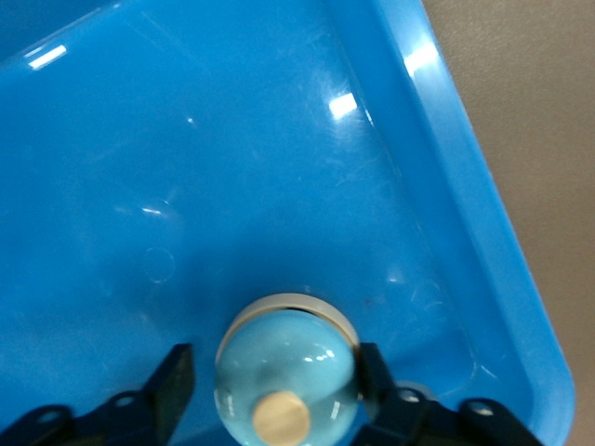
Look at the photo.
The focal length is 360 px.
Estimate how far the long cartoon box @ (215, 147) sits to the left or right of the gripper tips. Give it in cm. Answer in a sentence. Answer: This image doesn't seem to have a long cartoon box in it.
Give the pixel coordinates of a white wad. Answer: I don't see any white wad in this image.
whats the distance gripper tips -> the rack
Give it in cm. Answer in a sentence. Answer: I can't find the rack in this picture.
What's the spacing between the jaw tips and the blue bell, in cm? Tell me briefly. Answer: 3.8 centimeters away.
